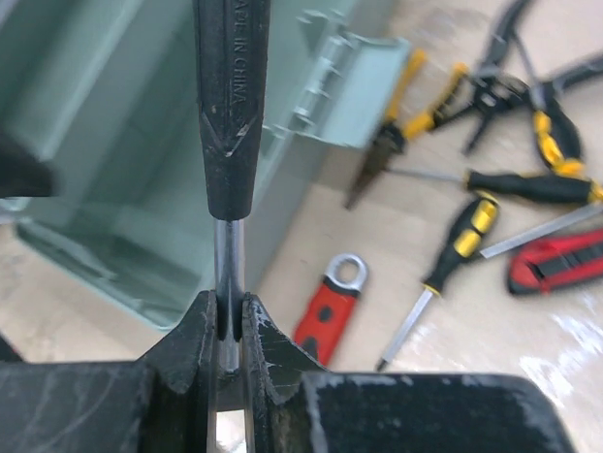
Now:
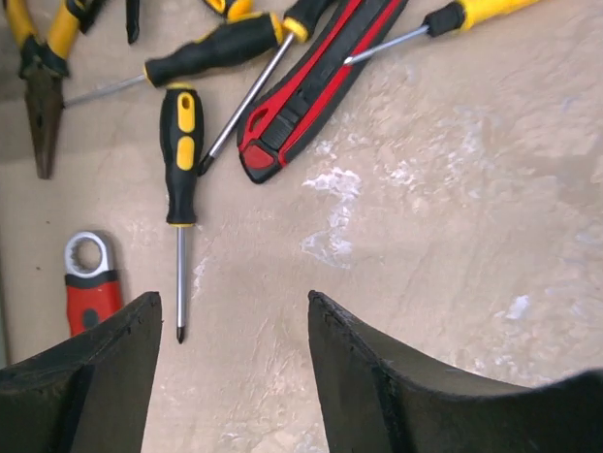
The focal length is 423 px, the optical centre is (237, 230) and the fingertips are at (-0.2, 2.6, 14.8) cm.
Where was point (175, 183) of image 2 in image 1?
[447, 259]
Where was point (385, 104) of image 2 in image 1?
out of view
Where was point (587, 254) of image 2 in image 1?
out of view
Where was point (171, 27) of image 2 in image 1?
[497, 156]
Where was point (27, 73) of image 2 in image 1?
[379, 140]
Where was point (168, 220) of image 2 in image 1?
[425, 281]
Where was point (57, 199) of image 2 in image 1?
[345, 225]
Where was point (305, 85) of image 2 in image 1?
[598, 245]
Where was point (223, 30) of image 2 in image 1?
[550, 178]
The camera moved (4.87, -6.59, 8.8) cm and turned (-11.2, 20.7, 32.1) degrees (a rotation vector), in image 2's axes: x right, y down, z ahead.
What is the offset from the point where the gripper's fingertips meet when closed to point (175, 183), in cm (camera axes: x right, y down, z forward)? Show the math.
In image 1: (447, 259)
Lens distortion: small
Corrected for the turn = (447, 259) rotated by (11.2, -20.7, -32.1) degrees = (252, 113)
Parallax in x = 252 - 175 = 77 px
Pixels from centre = 252 - 237 = 15 px
Depth = (focal length · move right - pixels from centre · move ahead) / parallax = (423 · 4.87 - 15 · 8.8) / 77 = (2060.01 - 132) / 77 = 1928.01 / 77 = 25.0 cm
Right of the camera = (x - centre x) · depth / focal length = (175 - 237) · 25.0 / 423 = -3.7 cm
Down from the camera = (y - centre y) · depth / focal length = (183 - 230) · 25.0 / 423 = -2.8 cm
Offset = (right, down, depth) - fingertips = (-3.7, -2.8, 25.0) - (-0.2, 2.6, 14.8) = (-3.5, -5.4, 10.2) cm
Between the fingers? no
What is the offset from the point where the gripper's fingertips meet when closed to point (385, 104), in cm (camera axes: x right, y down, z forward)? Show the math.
In image 1: out of view, so can't triangulate
Depth ≈ 24.8 cm
Right of the camera = (x - centre x) · depth / focal length = (385 - 237) · 24.8 / 423 = 8.7 cm
Down from the camera = (y - centre y) · depth / focal length = (104 - 230) · 24.8 / 423 = -7.4 cm
Offset = (right, down, depth) - fingertips = (8.7, -7.4, 24.8) - (-0.2, 2.6, 14.8) = (8.9, -10.0, 10.0) cm
Between the fingers? no
